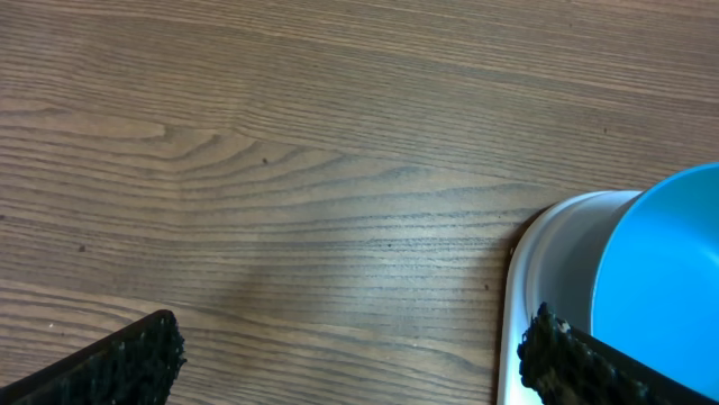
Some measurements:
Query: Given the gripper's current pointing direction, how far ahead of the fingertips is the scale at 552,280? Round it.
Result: roughly 0.09 m
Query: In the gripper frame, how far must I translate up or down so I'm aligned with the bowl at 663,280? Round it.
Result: 0.06 m down
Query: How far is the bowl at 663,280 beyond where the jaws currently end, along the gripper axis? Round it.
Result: roughly 0.10 m
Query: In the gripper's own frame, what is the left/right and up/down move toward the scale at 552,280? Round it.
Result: 0.10 m right, 0.05 m down
